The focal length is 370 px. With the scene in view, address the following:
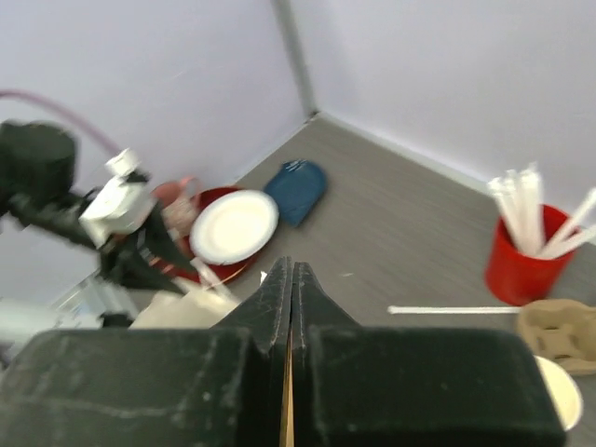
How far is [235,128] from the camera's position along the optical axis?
98.9cm

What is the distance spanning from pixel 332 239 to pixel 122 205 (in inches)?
20.72

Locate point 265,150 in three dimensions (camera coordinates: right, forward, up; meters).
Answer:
(-0.101, 1.094, 0.218)

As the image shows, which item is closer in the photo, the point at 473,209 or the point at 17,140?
the point at 17,140

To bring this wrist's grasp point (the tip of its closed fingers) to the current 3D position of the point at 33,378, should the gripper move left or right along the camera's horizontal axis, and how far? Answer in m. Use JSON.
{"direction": "left", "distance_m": 0.020}

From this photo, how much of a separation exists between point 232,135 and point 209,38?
0.249 m

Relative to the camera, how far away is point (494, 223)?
727 mm

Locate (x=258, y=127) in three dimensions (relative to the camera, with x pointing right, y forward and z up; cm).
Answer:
(-11.7, 104.1, 27.4)

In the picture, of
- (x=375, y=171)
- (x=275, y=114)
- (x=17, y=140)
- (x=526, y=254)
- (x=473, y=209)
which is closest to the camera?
(x=17, y=140)

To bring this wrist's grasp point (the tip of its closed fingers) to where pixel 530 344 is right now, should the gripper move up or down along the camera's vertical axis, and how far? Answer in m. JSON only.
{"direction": "down", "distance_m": 0.160}

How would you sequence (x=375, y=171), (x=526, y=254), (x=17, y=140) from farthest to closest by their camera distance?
(x=375, y=171), (x=526, y=254), (x=17, y=140)

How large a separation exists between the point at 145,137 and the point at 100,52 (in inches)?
7.71

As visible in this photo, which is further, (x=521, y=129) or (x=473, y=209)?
(x=473, y=209)

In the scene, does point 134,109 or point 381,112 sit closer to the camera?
point 134,109

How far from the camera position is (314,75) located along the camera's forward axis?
1.021 m

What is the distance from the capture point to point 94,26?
676 mm

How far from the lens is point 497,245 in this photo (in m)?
0.569

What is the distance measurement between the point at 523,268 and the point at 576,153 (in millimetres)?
232

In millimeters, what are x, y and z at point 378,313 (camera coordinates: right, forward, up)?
(147, 678, -168)

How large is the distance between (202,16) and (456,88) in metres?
0.557

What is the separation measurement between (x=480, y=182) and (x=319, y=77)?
50.8cm

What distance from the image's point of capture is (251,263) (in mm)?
818

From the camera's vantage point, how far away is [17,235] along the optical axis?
0.763m

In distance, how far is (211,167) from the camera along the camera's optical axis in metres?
1.004

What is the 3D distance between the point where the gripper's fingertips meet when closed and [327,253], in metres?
0.642

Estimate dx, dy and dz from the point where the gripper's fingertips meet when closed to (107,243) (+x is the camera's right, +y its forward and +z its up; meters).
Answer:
(-0.195, 0.225, -0.003)

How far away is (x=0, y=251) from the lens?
0.757 m
